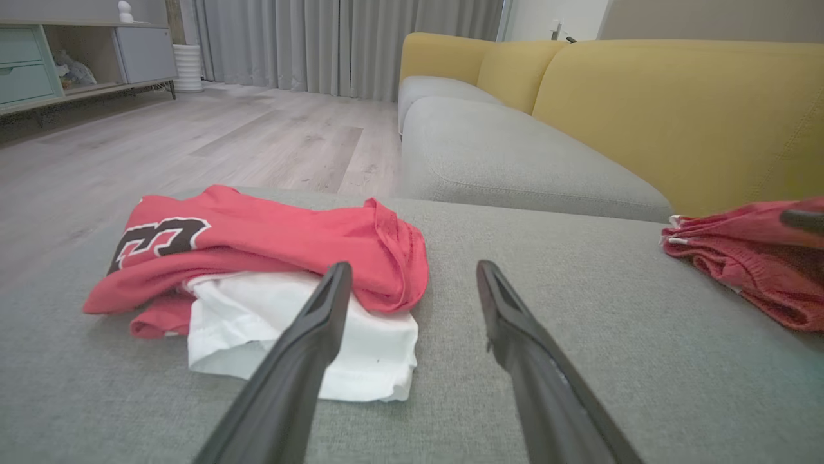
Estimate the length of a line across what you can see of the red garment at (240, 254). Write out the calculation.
True size ≈ 21.3 cm
Opposite edges: (110, 269), (421, 235)
Apparent size = sqrt((421 - 110)^2 + (269 - 235)^2) = 313 px
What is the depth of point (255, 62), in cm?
317.5
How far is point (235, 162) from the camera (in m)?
1.421
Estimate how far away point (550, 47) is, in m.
1.467
